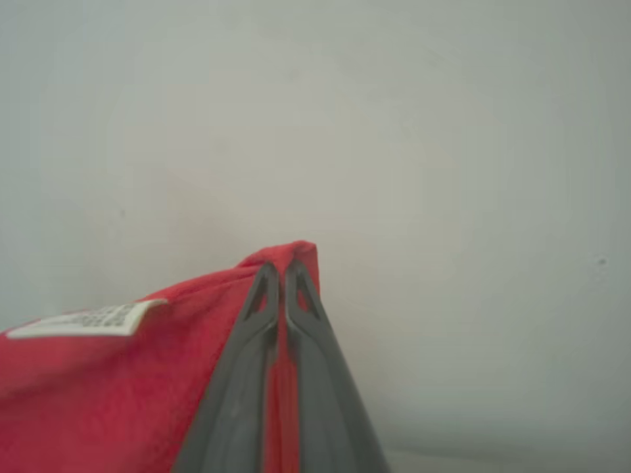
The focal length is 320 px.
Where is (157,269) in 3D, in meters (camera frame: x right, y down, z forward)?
(-0.233, 0.047, 0.452)

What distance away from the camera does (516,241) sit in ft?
1.18

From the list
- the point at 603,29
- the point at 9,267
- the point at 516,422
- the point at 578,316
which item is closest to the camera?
the point at 603,29

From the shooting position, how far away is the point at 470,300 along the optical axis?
0.39m

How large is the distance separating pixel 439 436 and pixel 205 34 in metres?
0.62

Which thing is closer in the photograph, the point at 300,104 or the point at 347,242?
the point at 300,104

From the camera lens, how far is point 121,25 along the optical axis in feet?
1.13

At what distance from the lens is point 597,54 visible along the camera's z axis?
295mm

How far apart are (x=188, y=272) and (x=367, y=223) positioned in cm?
26.2

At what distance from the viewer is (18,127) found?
41.0cm

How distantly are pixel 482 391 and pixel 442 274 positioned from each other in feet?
0.64

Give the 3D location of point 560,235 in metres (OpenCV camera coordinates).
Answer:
(0.260, -0.001, 0.349)

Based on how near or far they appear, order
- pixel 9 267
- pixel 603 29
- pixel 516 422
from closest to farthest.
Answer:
pixel 603 29
pixel 516 422
pixel 9 267

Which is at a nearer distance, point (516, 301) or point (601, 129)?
point (601, 129)

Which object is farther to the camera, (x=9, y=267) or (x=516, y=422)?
(x=9, y=267)

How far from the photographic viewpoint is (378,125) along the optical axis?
34.0cm

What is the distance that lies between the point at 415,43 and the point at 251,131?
18.3 centimetres

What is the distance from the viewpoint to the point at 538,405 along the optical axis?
1.404 ft

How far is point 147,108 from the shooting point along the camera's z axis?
1.223ft

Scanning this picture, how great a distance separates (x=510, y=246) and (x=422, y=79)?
0.663 feet

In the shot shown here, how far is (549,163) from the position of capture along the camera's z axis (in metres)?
0.33

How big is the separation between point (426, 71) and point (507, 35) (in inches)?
2.81

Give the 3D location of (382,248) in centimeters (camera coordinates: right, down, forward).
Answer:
(8.0, 1.4, 38.6)
